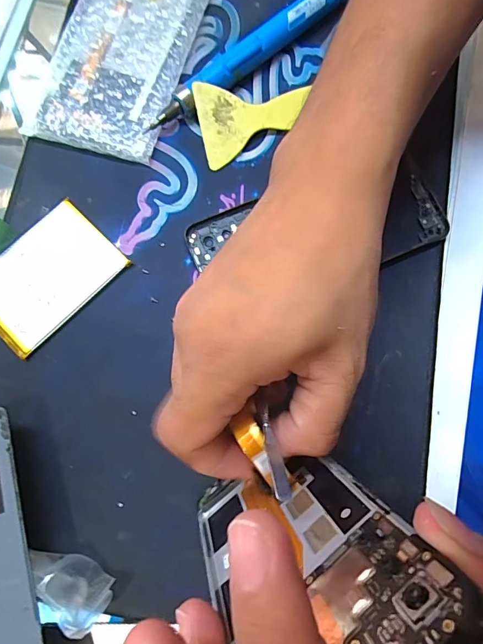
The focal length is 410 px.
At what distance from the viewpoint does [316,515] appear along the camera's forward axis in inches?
6.11

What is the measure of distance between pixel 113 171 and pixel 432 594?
29.8cm

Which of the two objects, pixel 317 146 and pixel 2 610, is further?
pixel 2 610

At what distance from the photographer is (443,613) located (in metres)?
0.091

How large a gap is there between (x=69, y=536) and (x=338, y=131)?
0.832 ft

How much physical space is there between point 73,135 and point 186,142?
0.252ft

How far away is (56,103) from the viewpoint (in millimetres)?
302

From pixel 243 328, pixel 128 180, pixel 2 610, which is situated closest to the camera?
pixel 243 328

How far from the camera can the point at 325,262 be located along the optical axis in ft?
0.498

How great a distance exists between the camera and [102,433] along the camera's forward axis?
250 mm

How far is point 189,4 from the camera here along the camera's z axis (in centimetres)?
32.1

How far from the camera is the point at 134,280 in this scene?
0.274 m

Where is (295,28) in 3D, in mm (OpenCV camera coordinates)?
(39, -207, 303)

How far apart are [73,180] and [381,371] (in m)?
0.245

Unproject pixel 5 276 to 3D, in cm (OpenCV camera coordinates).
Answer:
(-15.1, -2.8, 27.4)

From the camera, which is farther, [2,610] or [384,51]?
[2,610]

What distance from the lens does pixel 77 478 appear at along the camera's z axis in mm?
244

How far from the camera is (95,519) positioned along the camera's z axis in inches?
9.36

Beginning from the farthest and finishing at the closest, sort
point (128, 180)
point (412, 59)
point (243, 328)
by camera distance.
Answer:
point (128, 180) → point (412, 59) → point (243, 328)

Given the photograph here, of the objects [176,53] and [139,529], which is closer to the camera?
[139,529]

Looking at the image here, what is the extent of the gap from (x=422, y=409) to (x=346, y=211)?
145mm

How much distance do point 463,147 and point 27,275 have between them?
1.012 feet

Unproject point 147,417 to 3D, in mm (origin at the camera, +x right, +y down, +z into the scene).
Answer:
(-57, 59, 251)
